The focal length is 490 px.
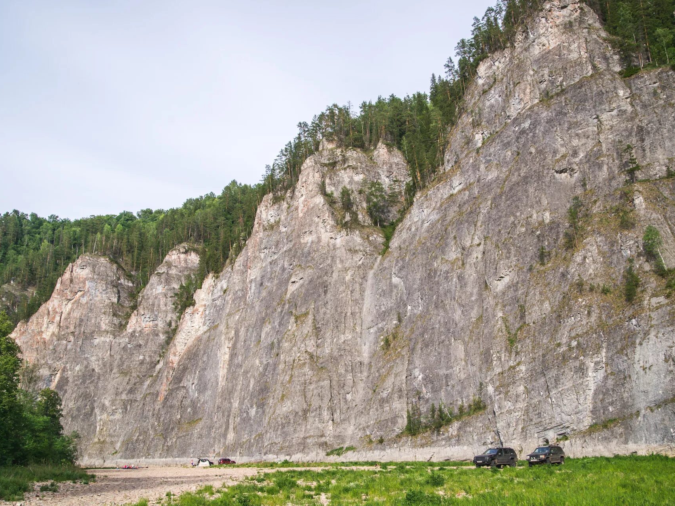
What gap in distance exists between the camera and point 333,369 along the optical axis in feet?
175

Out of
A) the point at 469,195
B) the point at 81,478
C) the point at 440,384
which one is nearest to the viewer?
the point at 81,478

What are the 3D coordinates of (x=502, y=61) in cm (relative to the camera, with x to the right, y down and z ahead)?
(1945, -2248, 5718)

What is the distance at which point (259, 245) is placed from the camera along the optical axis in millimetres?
75943

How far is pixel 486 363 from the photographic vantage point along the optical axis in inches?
1518

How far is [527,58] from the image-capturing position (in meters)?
53.0

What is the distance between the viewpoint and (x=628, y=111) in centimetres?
4218

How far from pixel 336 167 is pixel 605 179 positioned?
1589 inches

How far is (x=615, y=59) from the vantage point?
48.3 m

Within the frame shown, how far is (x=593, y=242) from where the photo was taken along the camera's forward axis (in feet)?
117

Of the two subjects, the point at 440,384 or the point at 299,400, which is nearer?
the point at 440,384

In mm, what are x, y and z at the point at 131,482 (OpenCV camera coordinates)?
(-11924, 13259, 28765)

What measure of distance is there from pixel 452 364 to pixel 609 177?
783 inches

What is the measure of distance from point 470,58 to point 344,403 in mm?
49487

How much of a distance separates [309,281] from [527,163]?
1183 inches

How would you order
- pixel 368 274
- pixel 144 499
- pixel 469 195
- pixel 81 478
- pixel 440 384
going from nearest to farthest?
pixel 144 499 < pixel 81 478 < pixel 440 384 < pixel 469 195 < pixel 368 274

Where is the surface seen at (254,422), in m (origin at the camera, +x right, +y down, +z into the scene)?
(-9.68, 19.86, 57.71)

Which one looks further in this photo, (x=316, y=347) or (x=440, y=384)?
(x=316, y=347)

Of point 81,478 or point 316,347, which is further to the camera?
point 316,347

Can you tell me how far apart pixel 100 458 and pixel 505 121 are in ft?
250

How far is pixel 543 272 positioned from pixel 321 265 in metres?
30.8

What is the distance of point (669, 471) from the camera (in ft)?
60.4

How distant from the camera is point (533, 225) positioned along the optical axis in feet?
134
